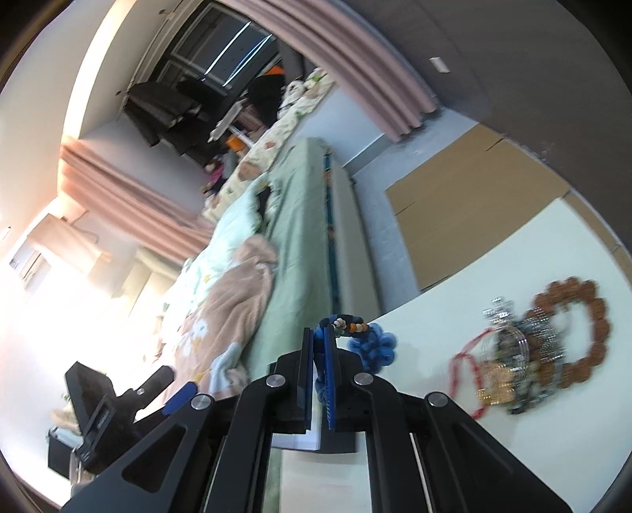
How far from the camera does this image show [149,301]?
2.02m

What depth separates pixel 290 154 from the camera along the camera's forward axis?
143.8 cm

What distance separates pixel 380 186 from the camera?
1346 millimetres

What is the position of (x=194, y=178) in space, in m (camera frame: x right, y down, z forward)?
(-1.305, -0.998, 2.259)

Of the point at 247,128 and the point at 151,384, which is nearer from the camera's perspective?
the point at 151,384

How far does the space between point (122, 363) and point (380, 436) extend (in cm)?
237.4

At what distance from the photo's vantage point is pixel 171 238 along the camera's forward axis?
2030 mm

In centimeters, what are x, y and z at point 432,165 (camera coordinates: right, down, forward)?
(59.5, -53.9, 105.7)

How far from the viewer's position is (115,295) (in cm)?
177.6

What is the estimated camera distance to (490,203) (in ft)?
2.29

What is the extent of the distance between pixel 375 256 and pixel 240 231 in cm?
59.5

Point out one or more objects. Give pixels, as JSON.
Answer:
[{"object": "blue braided bracelet", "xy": [373, 342]}, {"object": "red cord", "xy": [460, 367]}, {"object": "brown bead bracelet", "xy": [596, 336]}, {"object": "white table", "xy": [553, 253]}]

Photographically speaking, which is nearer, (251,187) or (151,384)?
(151,384)

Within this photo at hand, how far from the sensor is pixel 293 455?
0.867ft

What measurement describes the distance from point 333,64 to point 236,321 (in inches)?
54.88

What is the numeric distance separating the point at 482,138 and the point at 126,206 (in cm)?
267.7

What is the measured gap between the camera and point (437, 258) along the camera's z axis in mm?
805

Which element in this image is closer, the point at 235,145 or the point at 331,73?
the point at 331,73
